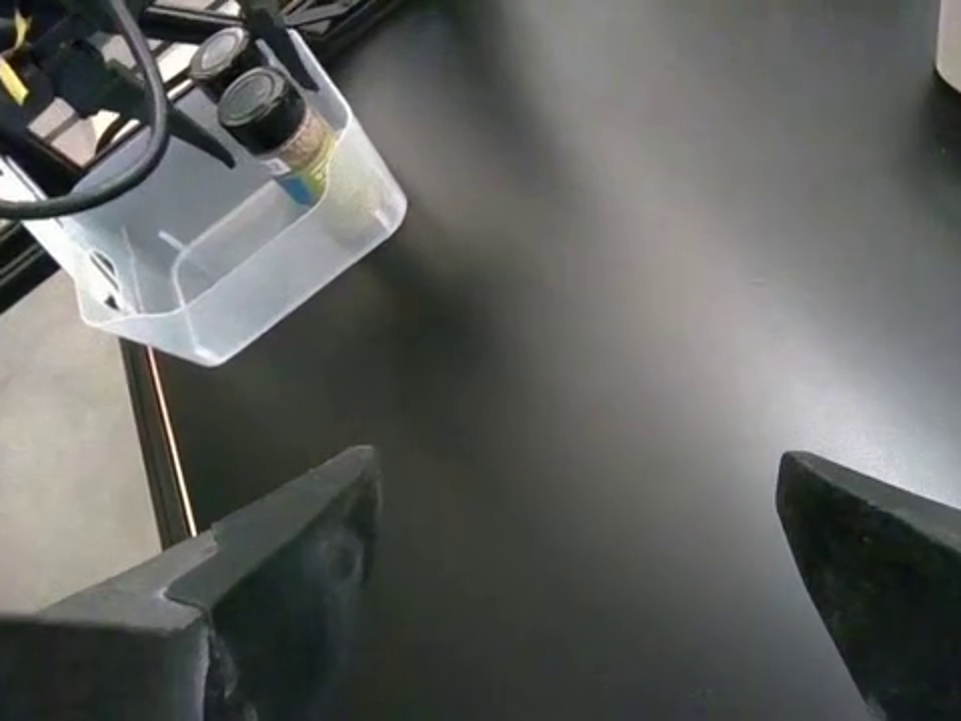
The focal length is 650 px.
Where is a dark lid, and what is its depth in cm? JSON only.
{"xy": [263, 103], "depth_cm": 35.2}
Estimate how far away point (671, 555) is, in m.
0.29
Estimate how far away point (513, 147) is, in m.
0.43
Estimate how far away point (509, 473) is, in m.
0.33
